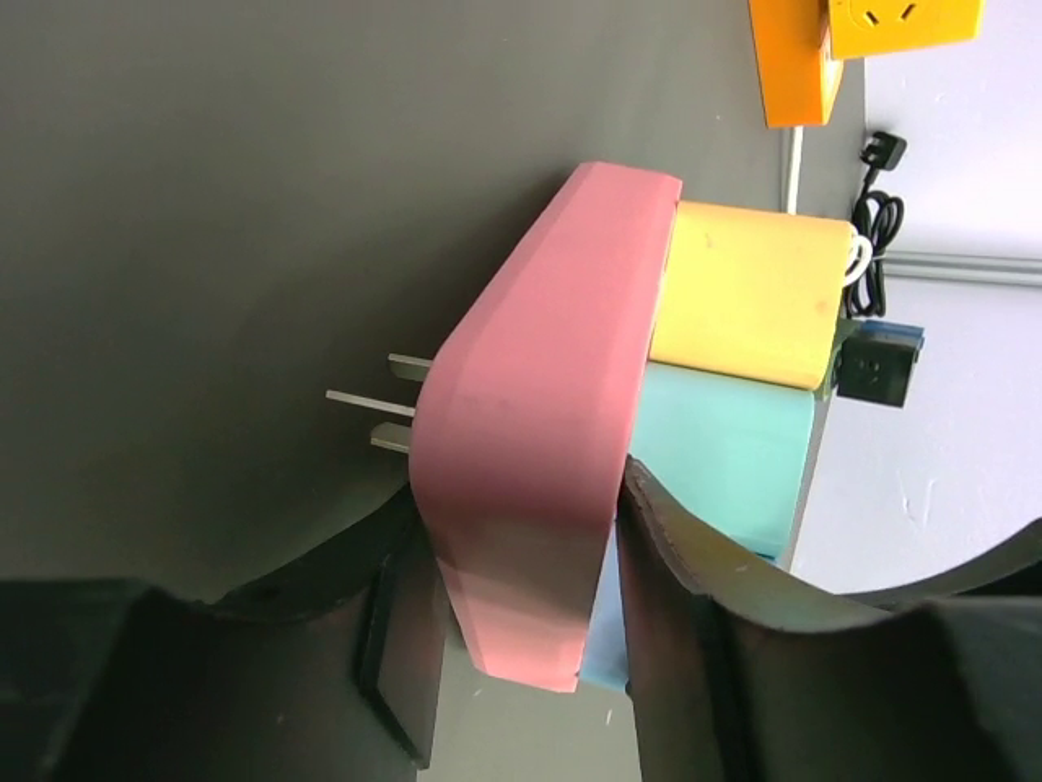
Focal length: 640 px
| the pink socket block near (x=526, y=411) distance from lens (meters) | 0.10 |
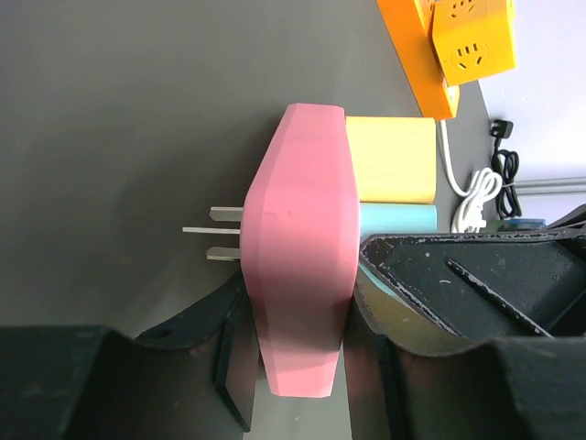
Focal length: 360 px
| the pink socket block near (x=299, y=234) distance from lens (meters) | 0.09 |
